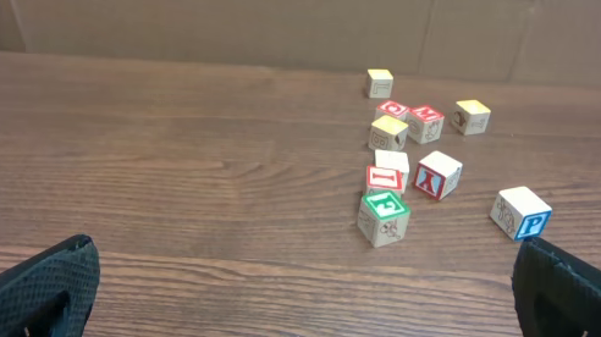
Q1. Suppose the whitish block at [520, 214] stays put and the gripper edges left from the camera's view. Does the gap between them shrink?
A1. no

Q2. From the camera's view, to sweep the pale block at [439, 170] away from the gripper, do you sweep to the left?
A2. no

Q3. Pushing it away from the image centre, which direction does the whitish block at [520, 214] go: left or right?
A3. right

